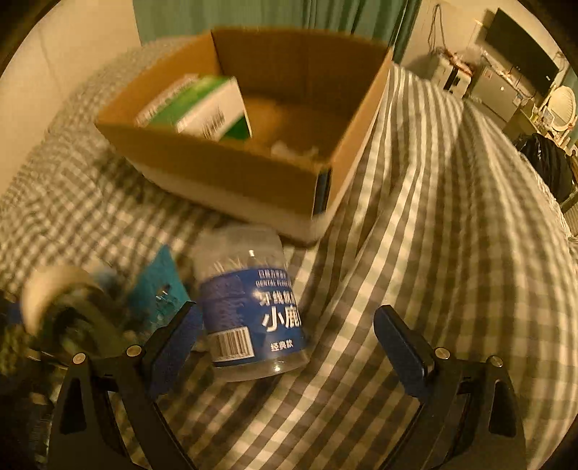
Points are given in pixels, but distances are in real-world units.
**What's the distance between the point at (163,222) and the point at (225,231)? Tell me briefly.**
Around 10.1 cm, point to point.

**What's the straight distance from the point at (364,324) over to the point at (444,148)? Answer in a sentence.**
They're about 23.5 cm apart.

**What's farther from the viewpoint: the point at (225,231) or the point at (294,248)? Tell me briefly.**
the point at (294,248)

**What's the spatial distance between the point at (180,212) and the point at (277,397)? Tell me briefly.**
About 17.7 cm, straight-line.

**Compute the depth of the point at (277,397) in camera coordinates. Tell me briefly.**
Roughly 11.9 cm from the viewpoint.

